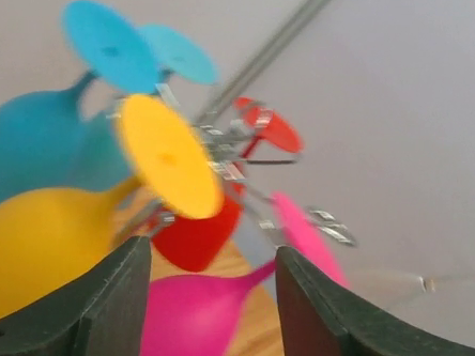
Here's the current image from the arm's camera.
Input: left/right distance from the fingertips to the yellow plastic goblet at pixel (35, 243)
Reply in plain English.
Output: Compared with the fingertips, the yellow plastic goblet at pixel (35, 243) sits off to the side by 9.9 cm to the left.
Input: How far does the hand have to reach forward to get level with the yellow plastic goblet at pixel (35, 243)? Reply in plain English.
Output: Moving straight along its axis, the tool tip reaches the level of the yellow plastic goblet at pixel (35, 243) after 5.9 cm.
